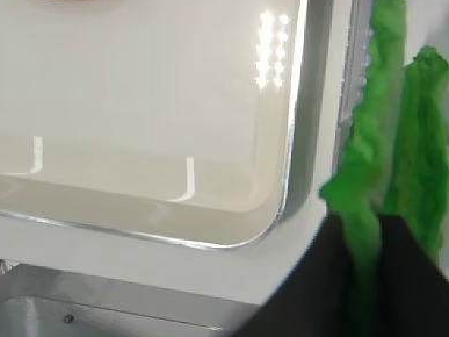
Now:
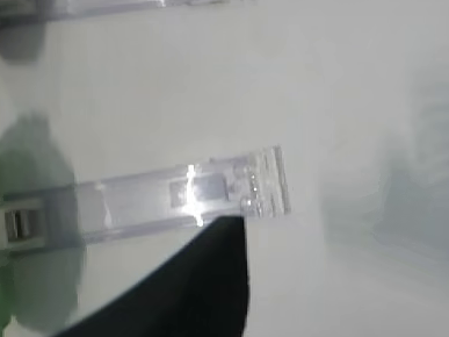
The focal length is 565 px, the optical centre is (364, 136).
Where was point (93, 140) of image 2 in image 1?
out of view
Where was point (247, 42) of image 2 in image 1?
out of view
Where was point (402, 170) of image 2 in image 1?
out of view
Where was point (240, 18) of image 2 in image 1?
out of view
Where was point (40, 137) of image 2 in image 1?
out of view
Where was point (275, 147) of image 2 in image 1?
out of view
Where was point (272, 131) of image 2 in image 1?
out of view
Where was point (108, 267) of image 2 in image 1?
out of view
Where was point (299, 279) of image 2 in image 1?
out of view
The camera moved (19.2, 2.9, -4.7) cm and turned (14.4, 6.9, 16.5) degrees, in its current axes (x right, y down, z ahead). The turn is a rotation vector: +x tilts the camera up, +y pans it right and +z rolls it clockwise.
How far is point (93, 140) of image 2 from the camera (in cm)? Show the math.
Match in image 1: out of view, so can't triangulate
Estimated depth ≈ 31.4 cm
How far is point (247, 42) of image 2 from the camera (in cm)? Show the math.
Match in image 1: out of view, so can't triangulate
Estimated depth ≈ 31.9 cm
